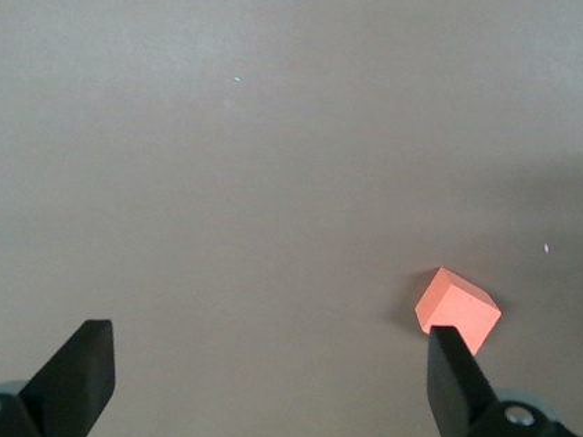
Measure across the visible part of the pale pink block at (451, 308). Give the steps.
Actual size ~ 7.6 cm
Edges: (425, 293), (489, 332)
Size in pixels = sqrt((489 - 425)**2 + (332 - 293)**2) = 75 px
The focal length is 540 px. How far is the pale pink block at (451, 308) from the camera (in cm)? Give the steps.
Distance = focal length * actual size / size in pixels = 540 * 7.6 / 75 = 54.7 cm
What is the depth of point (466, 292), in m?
0.557
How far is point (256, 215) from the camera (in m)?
0.620
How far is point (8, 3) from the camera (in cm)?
61.0
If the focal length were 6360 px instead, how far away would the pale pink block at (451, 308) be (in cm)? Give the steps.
Distance = focal length * actual size / size in pixels = 6360 * 7.6 / 75 = 644.5 cm
